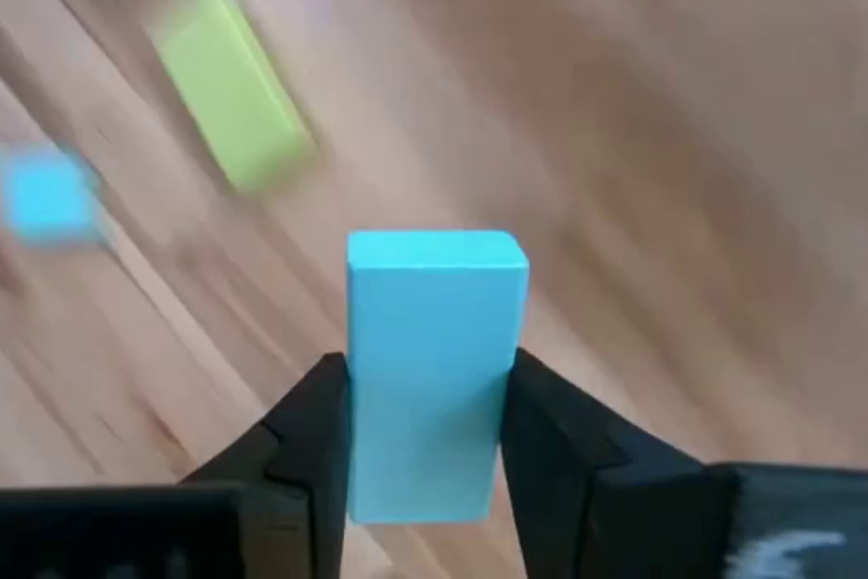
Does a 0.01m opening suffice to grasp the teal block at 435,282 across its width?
No.
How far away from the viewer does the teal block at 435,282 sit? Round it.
Approximately 0.09m.
